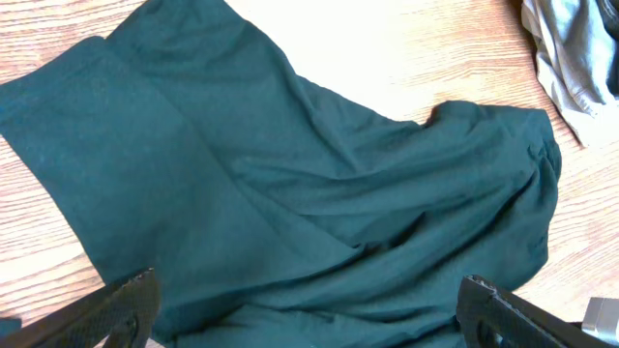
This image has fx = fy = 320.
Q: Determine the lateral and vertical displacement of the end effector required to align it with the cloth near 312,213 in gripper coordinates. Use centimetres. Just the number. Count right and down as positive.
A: (0.2, 11.8)
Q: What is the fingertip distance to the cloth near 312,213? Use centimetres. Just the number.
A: 25.2
